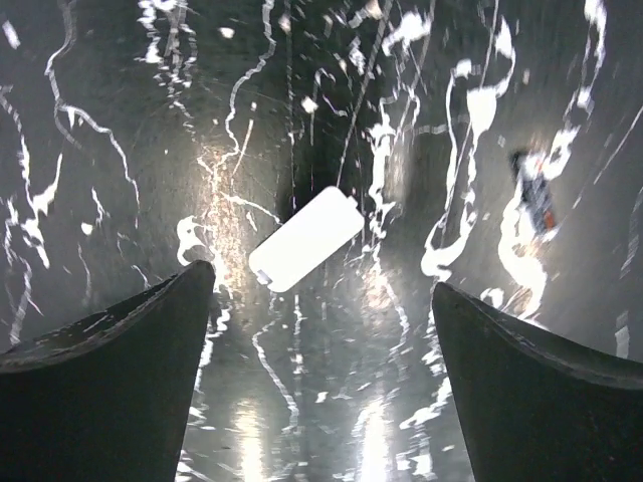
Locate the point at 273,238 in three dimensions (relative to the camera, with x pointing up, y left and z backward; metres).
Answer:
(0.004, 0.027, -0.207)

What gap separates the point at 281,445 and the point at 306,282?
115 millimetres

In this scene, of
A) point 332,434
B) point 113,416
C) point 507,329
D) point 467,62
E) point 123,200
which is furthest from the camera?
point 332,434

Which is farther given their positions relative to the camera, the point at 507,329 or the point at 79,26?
the point at 79,26

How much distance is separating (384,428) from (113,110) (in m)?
0.23

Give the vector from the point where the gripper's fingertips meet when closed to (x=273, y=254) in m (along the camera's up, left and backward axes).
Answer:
(0.015, 0.025, -0.057)

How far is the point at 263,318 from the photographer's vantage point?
223 millimetres

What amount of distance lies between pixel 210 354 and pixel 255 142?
127 mm

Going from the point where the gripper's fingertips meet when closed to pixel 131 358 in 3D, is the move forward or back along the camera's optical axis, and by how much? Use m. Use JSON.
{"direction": "back", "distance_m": 0.065}

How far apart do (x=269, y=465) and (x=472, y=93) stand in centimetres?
25.1

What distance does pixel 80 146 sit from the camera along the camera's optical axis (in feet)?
0.65

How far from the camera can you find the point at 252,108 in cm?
18.8

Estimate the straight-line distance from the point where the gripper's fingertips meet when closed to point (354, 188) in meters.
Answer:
0.07

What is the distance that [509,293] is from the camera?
0.688 feet

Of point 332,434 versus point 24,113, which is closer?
point 24,113

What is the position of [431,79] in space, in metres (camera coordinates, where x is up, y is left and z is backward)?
(0.076, -0.049, -0.179)

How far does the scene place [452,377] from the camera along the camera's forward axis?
0.13 m

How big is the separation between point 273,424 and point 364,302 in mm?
102

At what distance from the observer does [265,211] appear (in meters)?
0.20

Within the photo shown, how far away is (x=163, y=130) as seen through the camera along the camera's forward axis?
0.633ft

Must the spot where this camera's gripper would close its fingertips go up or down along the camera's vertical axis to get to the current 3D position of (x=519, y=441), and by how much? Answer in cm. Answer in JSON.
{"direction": "down", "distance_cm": 2.6}

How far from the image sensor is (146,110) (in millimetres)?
191

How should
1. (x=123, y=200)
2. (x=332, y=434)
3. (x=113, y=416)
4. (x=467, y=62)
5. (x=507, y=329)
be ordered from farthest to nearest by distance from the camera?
(x=332, y=434) → (x=123, y=200) → (x=467, y=62) → (x=507, y=329) → (x=113, y=416)

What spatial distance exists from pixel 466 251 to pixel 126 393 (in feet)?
0.56

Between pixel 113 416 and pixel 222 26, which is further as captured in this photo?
pixel 222 26

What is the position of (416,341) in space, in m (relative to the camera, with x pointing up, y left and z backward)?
(-0.055, -0.051, -0.222)

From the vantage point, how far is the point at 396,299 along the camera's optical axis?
21.5 centimetres
